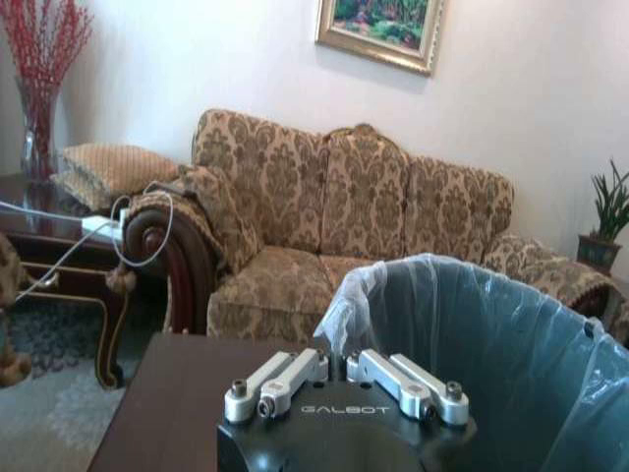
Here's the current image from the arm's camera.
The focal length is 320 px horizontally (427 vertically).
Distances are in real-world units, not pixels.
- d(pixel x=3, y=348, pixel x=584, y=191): 352.9cm
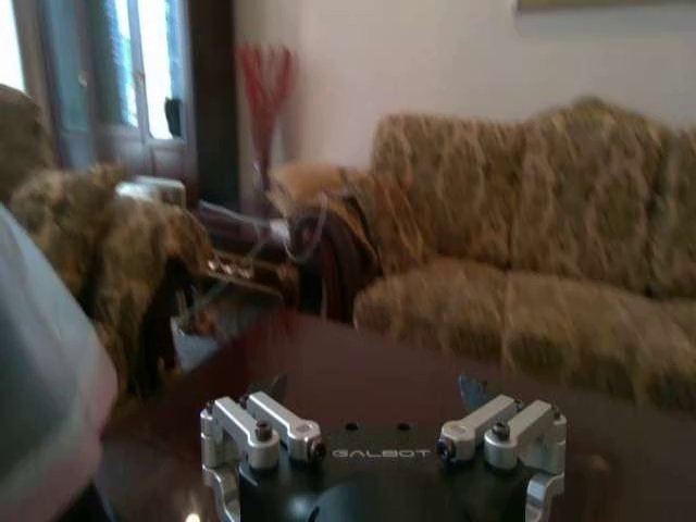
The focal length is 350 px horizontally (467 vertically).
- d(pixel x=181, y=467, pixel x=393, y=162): 156.2cm
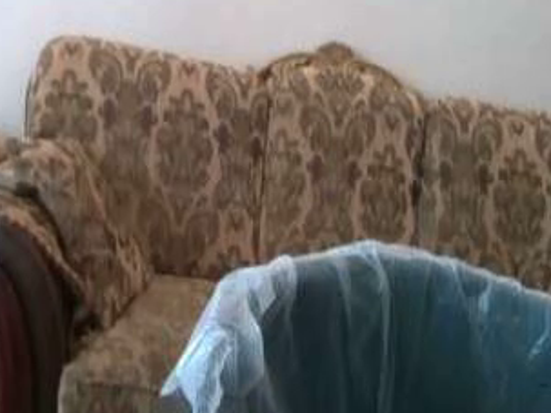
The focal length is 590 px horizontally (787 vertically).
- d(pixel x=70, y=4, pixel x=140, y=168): 58.8cm
